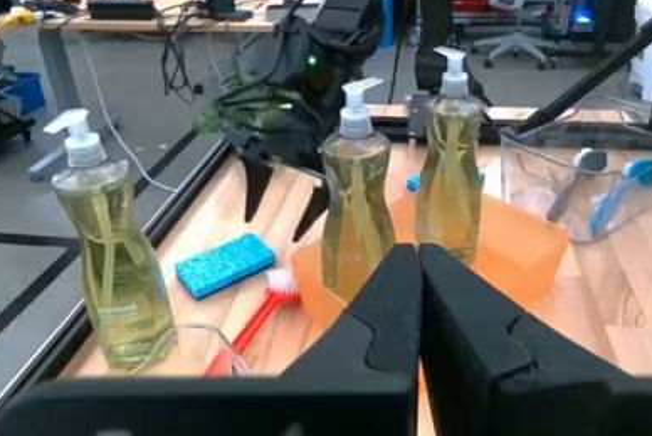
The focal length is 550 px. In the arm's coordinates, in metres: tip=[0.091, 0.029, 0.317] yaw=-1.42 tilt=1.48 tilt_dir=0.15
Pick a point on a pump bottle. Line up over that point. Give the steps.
Pump bottle: at (125, 297)
Going straight down, the gripper lands: below the image
Gap right in the image ≈ -0.232 m
Gap up in the image ≈ 0.303 m
Image right, in the arm's axes = (cos(yaw), sin(yaw)) = (cos(-1.42), sin(-1.42)) = (0.150, -0.989)
Image up, in the arm's axes = (-sin(yaw), cos(yaw)) = (0.989, 0.150)
Move = gap right * image right + gap up * image up = -0.232 * (0.150, -0.989) + 0.303 * (0.989, 0.150) = (0.265, 0.275) m
New position = tip + move = (0.091, 0.029) + (0.265, 0.275) = (0.356, 0.304) m
Length of the move = sqrt(0.265^2 + 0.275^2) = 0.382 m
Lined up before moving (within 0.02 m)? 0.382 >= 0.02, so no
